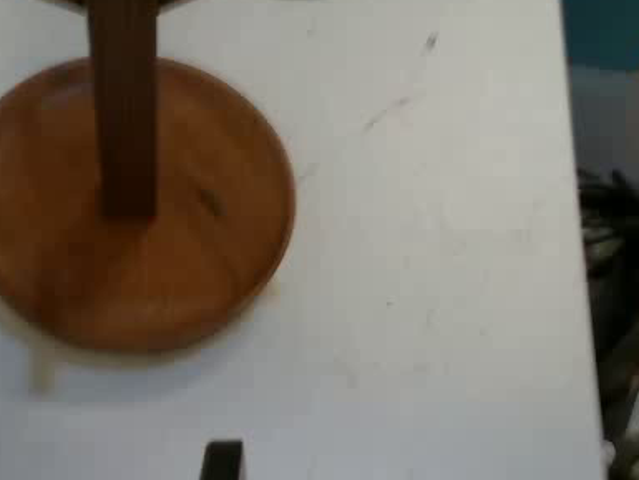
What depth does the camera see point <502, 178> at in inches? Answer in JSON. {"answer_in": 19.6}
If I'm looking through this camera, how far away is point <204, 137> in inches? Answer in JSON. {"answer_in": 18.2}
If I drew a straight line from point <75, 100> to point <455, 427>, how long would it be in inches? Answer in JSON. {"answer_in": 8.9}
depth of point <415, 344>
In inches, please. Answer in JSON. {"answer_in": 17.8}
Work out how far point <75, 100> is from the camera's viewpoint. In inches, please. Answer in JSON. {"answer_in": 18.2}
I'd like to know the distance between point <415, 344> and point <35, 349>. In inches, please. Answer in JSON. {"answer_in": 6.6}
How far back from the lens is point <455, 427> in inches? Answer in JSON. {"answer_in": 17.2}
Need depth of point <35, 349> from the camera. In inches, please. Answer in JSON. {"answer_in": 16.9}
